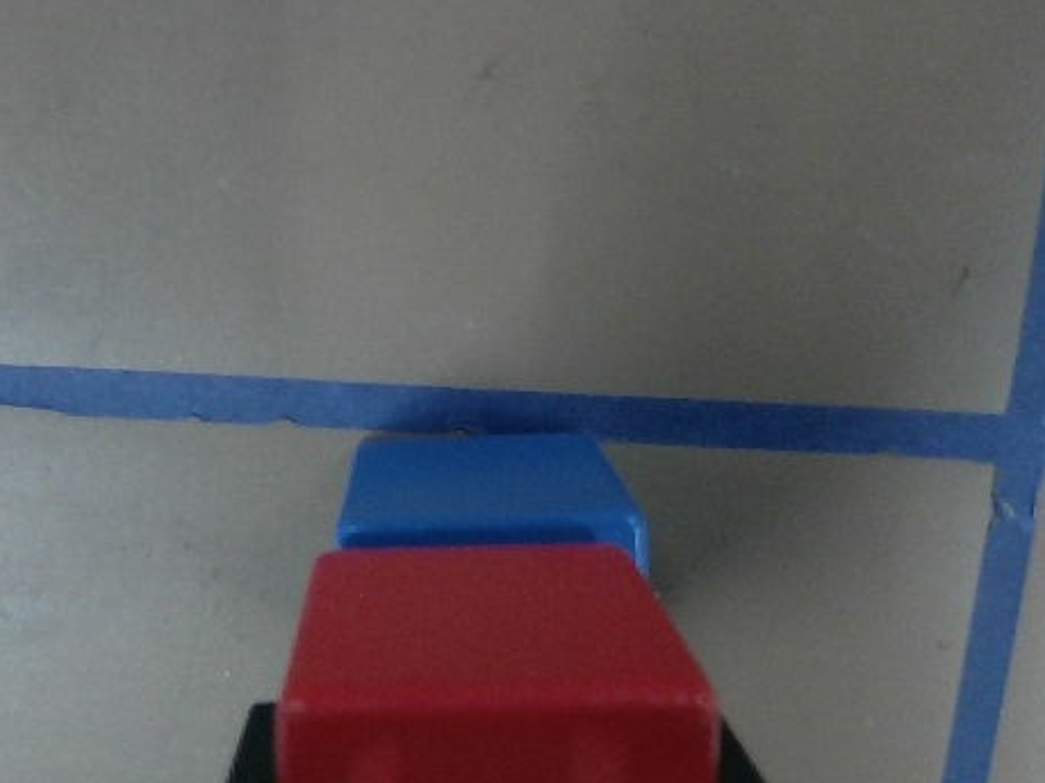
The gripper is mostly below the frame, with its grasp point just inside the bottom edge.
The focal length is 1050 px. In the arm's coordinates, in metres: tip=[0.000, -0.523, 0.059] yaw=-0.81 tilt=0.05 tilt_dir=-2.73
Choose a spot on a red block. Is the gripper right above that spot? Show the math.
Red block: at (499, 727)
Where the gripper would land: (481, 763)
Offset right in the picture: about 0.000 m
Offset up in the picture: about 0.025 m
Picture right, in the arm's axes = (cos(yaw), sin(yaw)) = (cos(-0.81), sin(-0.81)) = (0.689, -0.724)
Picture up, in the arm's axes = (-sin(yaw), cos(yaw)) = (0.724, 0.689)
Move = offset right * picture right + offset up * picture up = 0.000 * (0.689, -0.724) + 0.025 * (0.724, 0.689) = (0.018, 0.017) m
New position = tip + move = (0.000, -0.523) + (0.018, 0.017) = (0.018, -0.506) m
Distance to move = sqrt(0.018^2 + 0.017^2) = 0.025 m
Lined up (within 0.02 m)? 0.025 >= 0.02, so no
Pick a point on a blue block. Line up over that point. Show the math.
Blue block: at (449, 490)
Where the gripper would land: (481, 763)
Offset right in the picture: about -0.004 m
Offset up in the picture: about 0.035 m
Picture right, in the arm's axes = (cos(yaw), sin(yaw)) = (cos(-0.81), sin(-0.81)) = (0.689, -0.724)
Picture up, in the arm's axes = (-sin(yaw), cos(yaw)) = (0.724, 0.689)
Move = offset right * picture right + offset up * picture up = -0.004 * (0.689, -0.724) + 0.035 * (0.724, 0.689) = (0.023, 0.027) m
New position = tip + move = (0.000, -0.523) + (0.023, 0.027) = (0.023, -0.496) m
Distance to move = sqrt(0.023^2 + 0.027^2) = 0.035 m
Lined up already (within 0.02 m)? 0.035 >= 0.02, so no
